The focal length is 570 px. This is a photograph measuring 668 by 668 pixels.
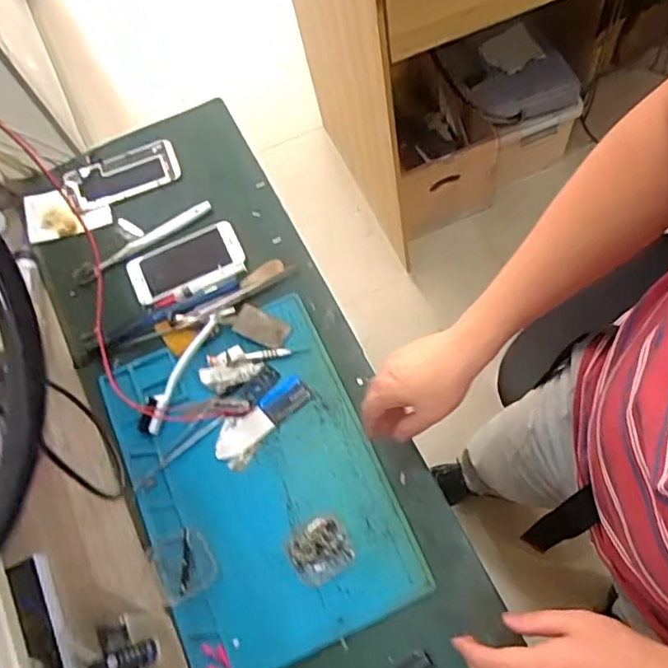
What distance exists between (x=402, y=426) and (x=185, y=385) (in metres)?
0.272

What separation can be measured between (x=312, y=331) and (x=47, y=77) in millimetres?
2257

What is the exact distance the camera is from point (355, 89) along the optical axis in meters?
1.412

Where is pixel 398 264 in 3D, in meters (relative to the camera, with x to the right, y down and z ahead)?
(0.183, -0.180, 1.594)

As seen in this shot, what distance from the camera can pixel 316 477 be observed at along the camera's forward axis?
1.973 ft

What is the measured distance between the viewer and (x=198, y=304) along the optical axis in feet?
2.328

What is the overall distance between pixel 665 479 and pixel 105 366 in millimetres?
610

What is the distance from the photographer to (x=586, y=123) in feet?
5.338

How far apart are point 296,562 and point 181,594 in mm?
116

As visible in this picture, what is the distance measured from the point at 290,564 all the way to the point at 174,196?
0.488 meters

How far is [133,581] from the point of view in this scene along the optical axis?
0.577m

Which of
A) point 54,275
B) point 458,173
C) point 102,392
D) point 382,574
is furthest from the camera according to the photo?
point 458,173

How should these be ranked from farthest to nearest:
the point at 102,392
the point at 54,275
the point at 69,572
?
the point at 54,275 > the point at 102,392 > the point at 69,572

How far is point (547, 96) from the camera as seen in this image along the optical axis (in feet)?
4.646

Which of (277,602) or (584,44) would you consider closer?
(277,602)

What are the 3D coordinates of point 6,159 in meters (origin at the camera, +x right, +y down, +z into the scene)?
(-0.394, -0.205, 0.821)

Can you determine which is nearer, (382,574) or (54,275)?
(382,574)

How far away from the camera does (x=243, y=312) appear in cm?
69.0

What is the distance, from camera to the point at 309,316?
2.272 ft

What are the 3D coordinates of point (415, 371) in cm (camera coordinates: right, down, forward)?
(7.1, 3.3, 48.4)

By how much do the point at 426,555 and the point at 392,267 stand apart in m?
1.117

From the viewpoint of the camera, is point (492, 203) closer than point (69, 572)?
No

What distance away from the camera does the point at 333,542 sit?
558 mm
